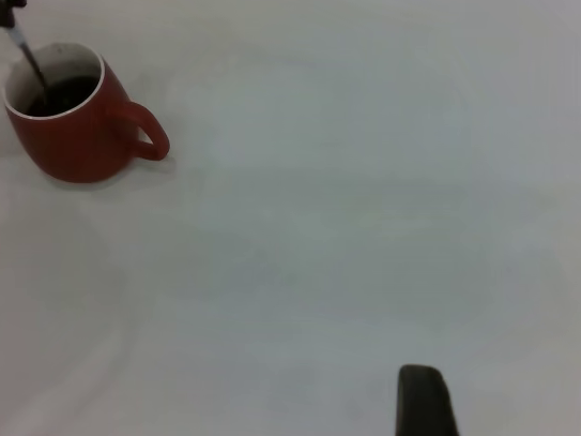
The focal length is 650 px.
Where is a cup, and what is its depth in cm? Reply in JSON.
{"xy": [83, 145], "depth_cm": 53.8}
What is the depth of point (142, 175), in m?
0.583
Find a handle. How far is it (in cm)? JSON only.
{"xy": [132, 113], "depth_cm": 53.0}
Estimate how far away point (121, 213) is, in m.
0.565
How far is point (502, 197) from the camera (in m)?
0.565
